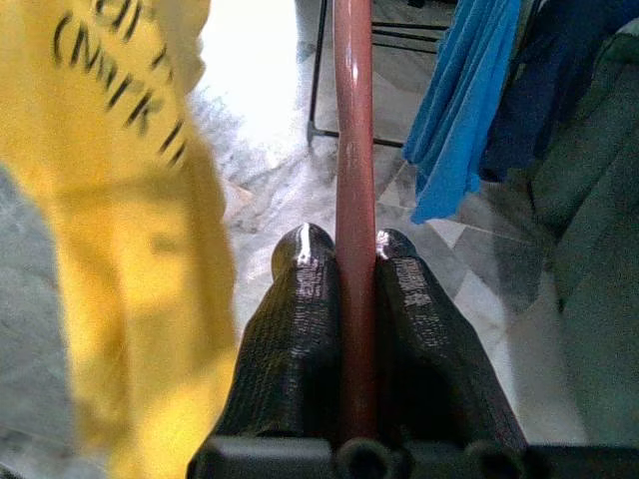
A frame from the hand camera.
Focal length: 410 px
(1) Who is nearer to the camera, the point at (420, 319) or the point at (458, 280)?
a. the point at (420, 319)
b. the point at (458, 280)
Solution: a
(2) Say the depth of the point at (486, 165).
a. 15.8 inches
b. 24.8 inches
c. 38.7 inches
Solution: b
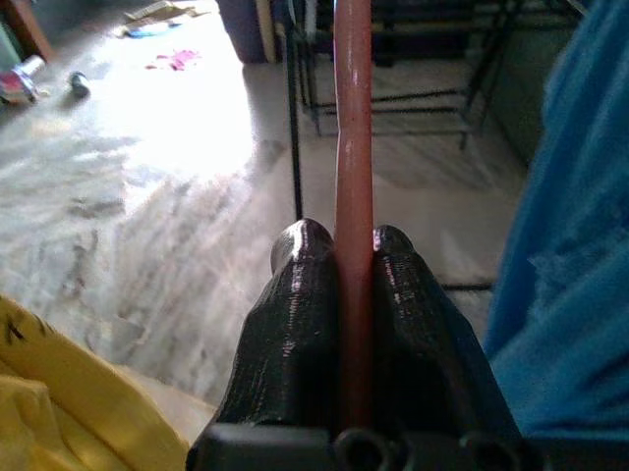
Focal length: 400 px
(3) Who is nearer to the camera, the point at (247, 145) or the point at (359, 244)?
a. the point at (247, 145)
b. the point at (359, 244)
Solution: b
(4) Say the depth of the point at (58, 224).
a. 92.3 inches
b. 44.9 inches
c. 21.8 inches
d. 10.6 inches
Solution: b
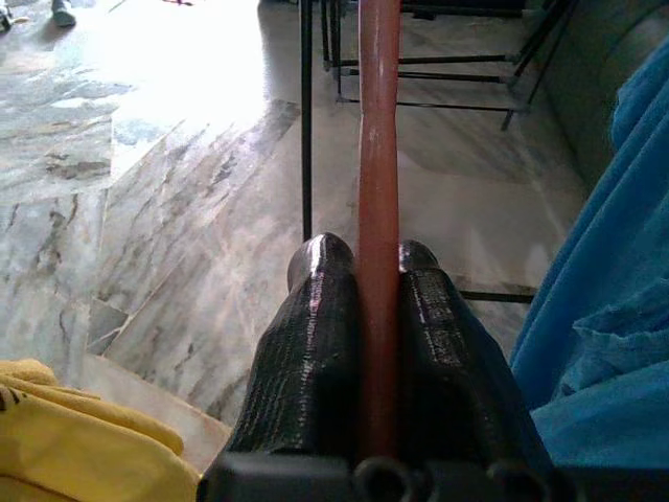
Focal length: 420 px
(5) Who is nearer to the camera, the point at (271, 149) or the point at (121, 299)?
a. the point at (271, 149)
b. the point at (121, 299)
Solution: b
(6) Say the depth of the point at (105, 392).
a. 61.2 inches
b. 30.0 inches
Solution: b
